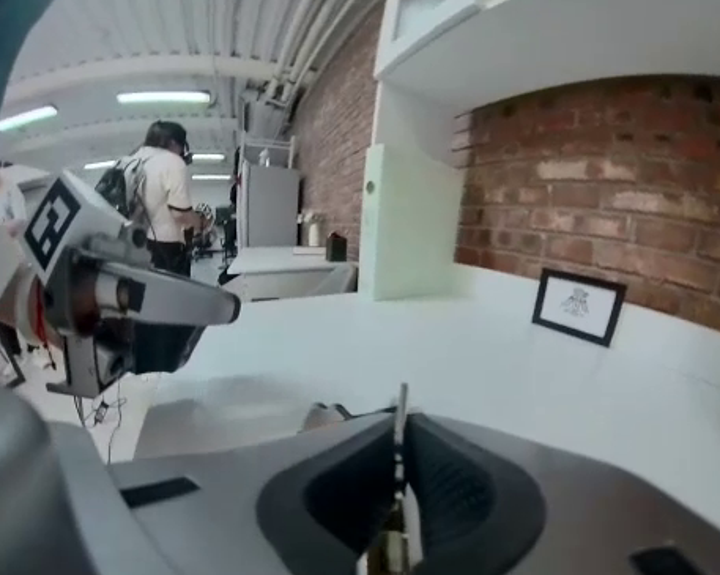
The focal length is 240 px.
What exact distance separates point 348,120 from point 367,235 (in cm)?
131.1

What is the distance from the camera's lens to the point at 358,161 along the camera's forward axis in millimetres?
1269

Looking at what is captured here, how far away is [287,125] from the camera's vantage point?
3345 millimetres

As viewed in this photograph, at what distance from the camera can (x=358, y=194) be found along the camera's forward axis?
1.29m

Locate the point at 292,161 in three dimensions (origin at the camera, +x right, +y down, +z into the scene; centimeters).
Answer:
(-87.2, -152.7, 276.0)

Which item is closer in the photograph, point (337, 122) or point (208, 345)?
point (208, 345)

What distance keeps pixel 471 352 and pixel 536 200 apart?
0.41 meters

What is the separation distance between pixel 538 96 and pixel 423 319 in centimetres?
60.7

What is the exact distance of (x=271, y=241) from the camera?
93.07 inches

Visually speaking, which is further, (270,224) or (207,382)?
(270,224)

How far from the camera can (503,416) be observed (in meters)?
0.17

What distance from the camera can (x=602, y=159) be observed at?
28.4 cm

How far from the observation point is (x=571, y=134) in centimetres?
33.1

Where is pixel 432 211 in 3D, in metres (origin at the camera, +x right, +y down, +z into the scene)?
(0.164, -0.179, 0.519)

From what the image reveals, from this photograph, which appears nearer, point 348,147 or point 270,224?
point 348,147

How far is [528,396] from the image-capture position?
19.1 centimetres

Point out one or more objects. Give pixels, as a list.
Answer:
- clip [400,446]

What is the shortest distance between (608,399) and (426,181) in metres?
0.51
